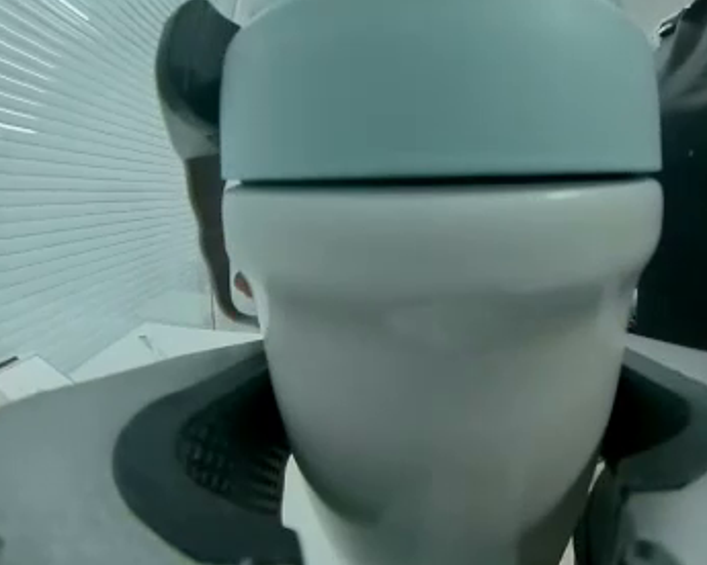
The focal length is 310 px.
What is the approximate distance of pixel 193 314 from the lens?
3.233ft

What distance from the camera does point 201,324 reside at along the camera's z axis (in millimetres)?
1034

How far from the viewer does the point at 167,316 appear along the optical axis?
840 mm

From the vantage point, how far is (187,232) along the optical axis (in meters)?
0.928

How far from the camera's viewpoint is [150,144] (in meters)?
0.675

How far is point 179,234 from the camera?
881 millimetres

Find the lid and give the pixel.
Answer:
(443, 62)

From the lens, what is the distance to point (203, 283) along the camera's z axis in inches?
41.37
